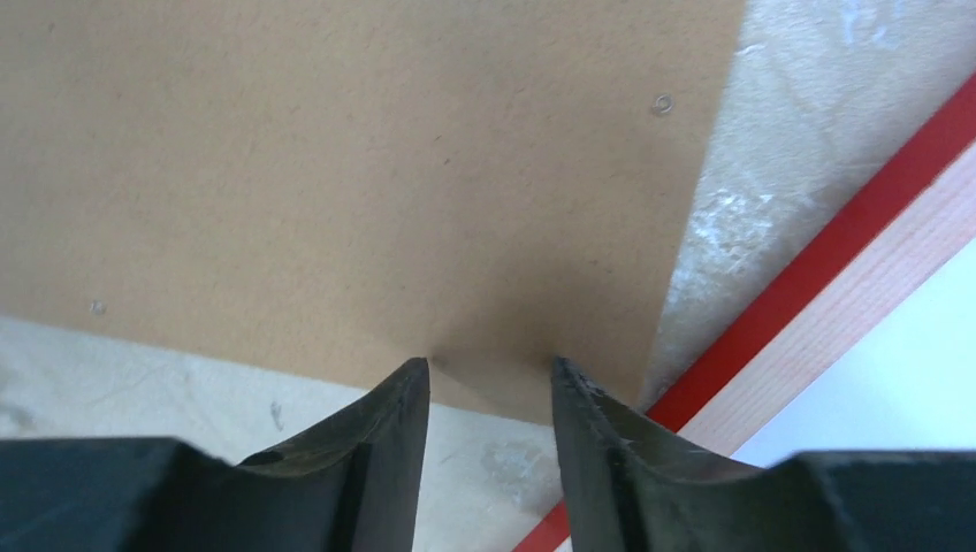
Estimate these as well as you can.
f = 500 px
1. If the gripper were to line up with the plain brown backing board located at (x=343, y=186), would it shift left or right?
left
